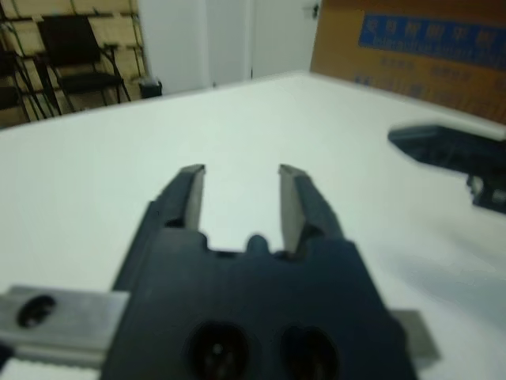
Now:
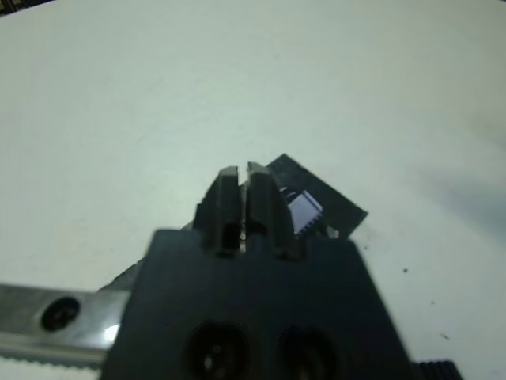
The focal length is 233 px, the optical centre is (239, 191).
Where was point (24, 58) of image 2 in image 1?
[105, 190]
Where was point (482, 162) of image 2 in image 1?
[426, 275]
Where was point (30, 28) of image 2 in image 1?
[106, 165]
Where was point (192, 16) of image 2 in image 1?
[220, 161]
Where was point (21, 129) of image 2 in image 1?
[108, 247]
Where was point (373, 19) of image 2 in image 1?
[343, 163]
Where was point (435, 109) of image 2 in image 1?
[390, 234]
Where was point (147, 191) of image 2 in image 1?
hidden
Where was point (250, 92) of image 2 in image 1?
[262, 220]
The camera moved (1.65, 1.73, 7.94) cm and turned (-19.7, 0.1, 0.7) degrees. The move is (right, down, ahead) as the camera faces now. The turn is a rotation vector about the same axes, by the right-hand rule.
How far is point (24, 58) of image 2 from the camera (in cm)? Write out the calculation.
In image 1: (105, 190)
Lens distortion: too large to triangulate
Depth ≈ 19.4 cm
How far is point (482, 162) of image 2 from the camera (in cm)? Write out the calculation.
In image 1: (426, 275)
Lens distortion: too large to triangulate
Depth ≈ 14.1 cm
